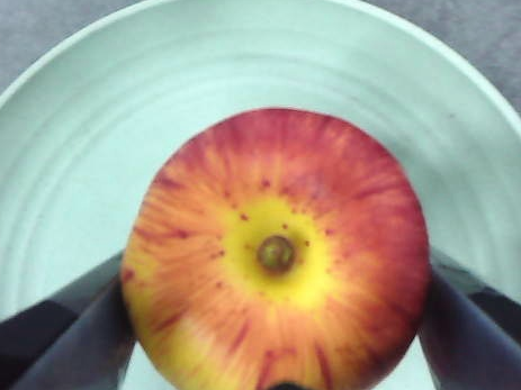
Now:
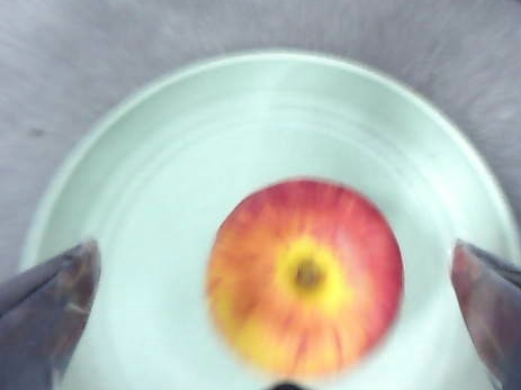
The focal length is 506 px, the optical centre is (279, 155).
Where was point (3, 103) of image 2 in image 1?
out of view
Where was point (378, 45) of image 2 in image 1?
out of view
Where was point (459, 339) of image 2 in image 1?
hidden
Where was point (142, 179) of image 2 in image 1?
[73, 157]
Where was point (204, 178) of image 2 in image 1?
[153, 153]
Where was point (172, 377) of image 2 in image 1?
out of view
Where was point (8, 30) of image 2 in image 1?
out of view
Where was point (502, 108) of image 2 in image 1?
out of view
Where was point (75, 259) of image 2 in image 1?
on the gripper
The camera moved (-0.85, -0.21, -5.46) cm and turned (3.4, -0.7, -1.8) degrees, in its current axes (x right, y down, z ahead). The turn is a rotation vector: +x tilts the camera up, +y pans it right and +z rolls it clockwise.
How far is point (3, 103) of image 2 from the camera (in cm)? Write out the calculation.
Same point in image 1: out of view, so can't triangulate
Depth: about 26.7 cm
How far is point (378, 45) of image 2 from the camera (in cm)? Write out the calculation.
Same point in image 1: out of view, so can't triangulate
Depth: about 25.5 cm
